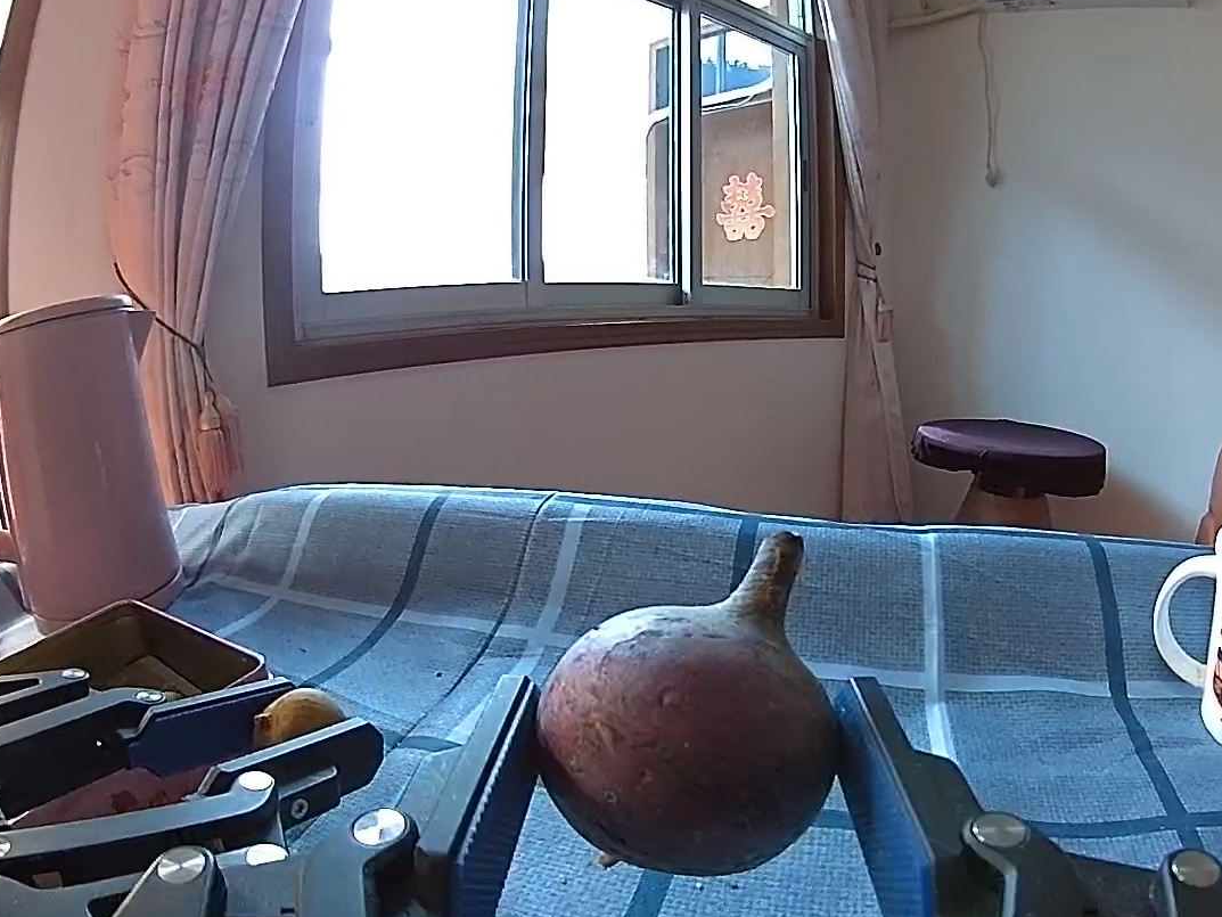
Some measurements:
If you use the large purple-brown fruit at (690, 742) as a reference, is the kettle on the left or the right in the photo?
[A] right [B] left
B
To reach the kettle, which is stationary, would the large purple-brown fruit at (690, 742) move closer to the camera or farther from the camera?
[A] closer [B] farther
B
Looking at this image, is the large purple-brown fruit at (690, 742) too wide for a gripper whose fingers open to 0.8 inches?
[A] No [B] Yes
B
